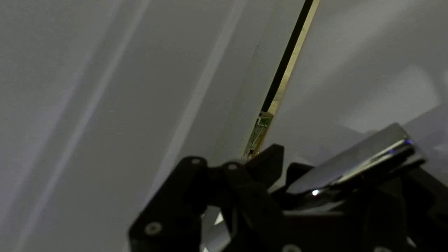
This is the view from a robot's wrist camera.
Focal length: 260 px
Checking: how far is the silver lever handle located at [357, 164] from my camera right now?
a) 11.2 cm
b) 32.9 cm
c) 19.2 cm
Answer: a
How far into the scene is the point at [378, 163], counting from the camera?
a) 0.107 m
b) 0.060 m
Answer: a
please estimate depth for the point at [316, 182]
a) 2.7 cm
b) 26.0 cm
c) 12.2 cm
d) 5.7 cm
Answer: c
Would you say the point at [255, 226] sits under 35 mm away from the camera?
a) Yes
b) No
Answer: b
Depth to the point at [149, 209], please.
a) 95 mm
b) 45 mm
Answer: a
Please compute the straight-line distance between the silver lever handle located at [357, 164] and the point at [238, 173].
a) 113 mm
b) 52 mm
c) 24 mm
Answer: b
